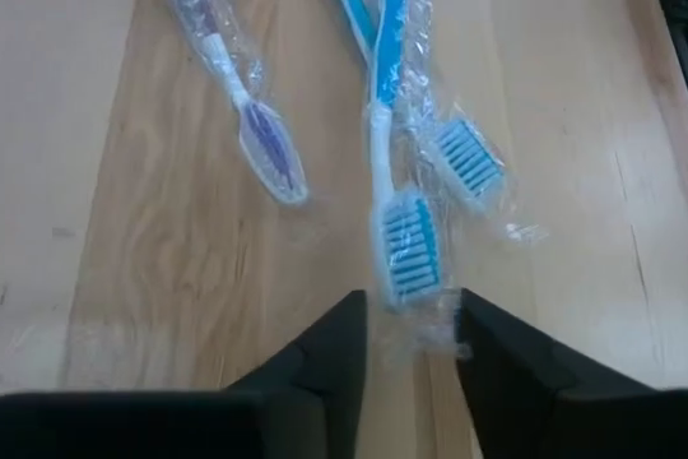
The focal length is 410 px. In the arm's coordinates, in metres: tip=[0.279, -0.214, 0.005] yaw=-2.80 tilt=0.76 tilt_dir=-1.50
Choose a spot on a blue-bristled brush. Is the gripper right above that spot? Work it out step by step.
Blue-bristled brush: at (408, 249)
Spot straight below the gripper: (412, 305)
Error right in the picture ≈ -0.005 m
Error up in the picture ≈ 0.011 m
Picture right, in the arm's axes = (cos(yaw), sin(yaw)) = (cos(-2.80), sin(-2.80)) = (-0.942, -0.335)
Picture up, in the arm's axes = (-sin(yaw), cos(yaw)) = (0.335, -0.942)
Move = error right * picture right + error up * picture up = -0.005 * (-0.942, -0.335) + 0.011 * (0.335, -0.942) = (0.008, -0.009) m
Target = tip + move = (0.279, -0.214) + (0.008, -0.009) = (0.287, -0.223) m
Distance to move = sqrt(0.008^2 + (-0.009)^2) = 0.012 m
Lined up (within 0.02 m)? 0.012 < 0.02, so yes
